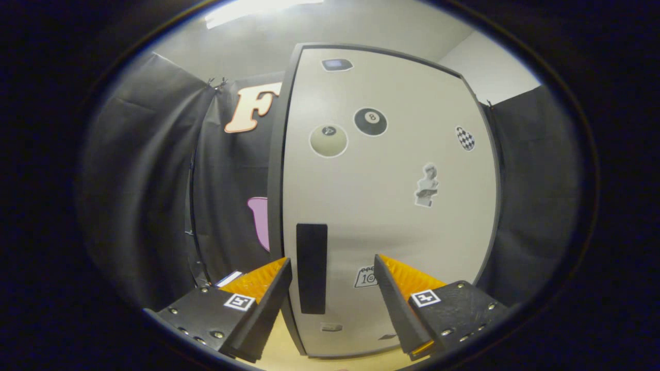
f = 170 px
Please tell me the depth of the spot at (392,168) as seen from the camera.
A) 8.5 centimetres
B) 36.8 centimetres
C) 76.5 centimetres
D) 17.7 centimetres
D)

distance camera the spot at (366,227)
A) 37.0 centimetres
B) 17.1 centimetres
B)

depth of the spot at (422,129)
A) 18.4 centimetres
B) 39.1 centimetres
A)

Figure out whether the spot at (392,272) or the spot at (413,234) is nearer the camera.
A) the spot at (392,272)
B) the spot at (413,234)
A)

